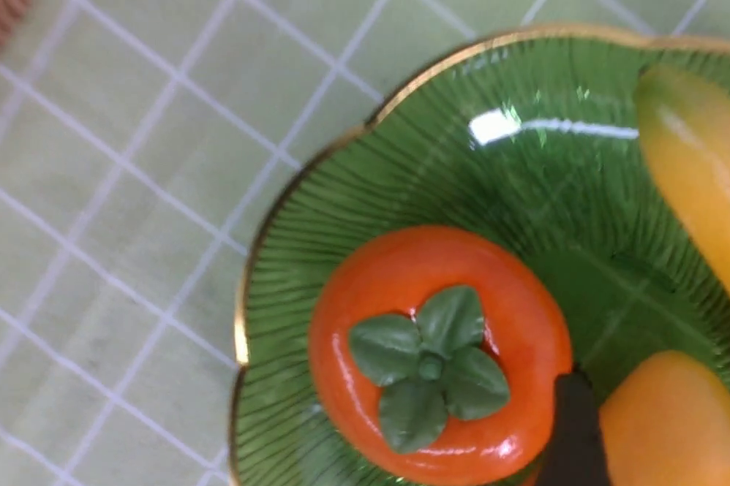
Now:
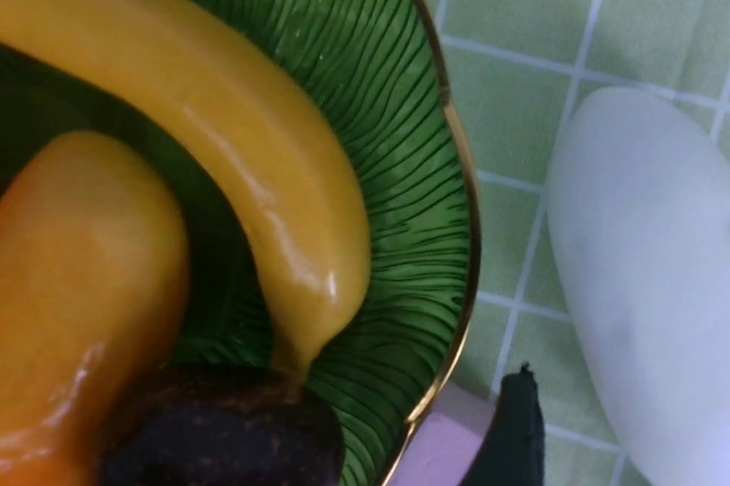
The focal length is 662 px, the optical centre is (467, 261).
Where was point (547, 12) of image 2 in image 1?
out of view
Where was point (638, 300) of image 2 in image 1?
out of view
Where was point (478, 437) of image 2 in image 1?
out of view
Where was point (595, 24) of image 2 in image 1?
out of view
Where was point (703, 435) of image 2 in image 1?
out of view
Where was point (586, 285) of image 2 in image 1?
out of view
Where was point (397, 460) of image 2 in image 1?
out of view
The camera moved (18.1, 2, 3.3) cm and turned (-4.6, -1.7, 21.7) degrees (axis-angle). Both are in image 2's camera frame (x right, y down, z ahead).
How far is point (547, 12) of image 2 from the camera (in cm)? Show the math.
Match in image 1: out of view, so can't triangulate
Depth ≈ 22.6 cm
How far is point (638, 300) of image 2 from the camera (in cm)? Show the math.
Match in image 1: out of view, so can't triangulate
Depth ≈ 18.3 cm
